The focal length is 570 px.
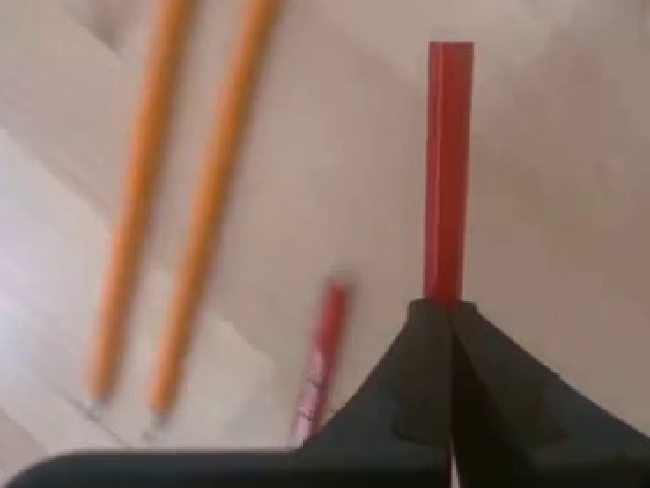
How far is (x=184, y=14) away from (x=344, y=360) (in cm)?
10.9

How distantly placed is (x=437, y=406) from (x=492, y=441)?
0.049ft

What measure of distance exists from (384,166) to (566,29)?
0.189 feet

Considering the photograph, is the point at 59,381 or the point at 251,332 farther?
the point at 59,381

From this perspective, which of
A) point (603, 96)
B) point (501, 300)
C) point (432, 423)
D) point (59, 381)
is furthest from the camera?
point (59, 381)

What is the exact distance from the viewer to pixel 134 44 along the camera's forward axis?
6.76 inches

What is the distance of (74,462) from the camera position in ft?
0.121

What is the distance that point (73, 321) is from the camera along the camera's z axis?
20.5 centimetres

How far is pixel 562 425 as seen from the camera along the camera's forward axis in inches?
2.29

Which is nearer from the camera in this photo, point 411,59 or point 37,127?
point 411,59

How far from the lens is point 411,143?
0.152 m

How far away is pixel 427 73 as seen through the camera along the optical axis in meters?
0.146

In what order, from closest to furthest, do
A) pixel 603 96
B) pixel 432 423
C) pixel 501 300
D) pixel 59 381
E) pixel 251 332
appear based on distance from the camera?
pixel 432 423 < pixel 603 96 < pixel 501 300 < pixel 251 332 < pixel 59 381

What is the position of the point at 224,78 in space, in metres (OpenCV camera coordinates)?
(-0.028, -0.046, 0.165)

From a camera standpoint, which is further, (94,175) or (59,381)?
(59,381)

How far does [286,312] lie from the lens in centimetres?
17.7

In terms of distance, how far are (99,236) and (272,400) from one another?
7.6 cm

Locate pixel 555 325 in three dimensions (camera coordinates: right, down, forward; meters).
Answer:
(0.063, 0.022, 0.151)

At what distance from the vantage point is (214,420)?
0.196m

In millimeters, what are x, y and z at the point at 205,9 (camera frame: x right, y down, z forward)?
(-32, -65, 162)

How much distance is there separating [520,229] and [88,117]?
132 mm

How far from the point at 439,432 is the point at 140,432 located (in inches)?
6.80

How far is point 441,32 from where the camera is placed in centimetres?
14.2
